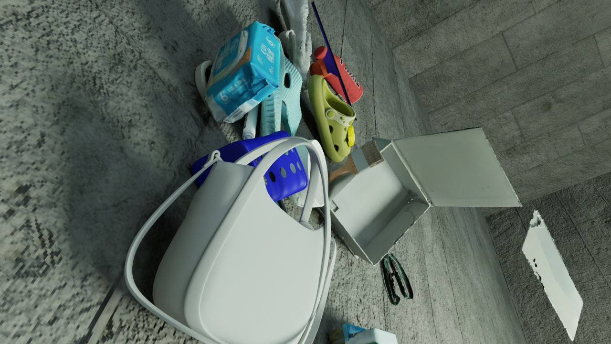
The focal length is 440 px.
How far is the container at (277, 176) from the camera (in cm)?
53.2
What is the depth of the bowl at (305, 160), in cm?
67.9
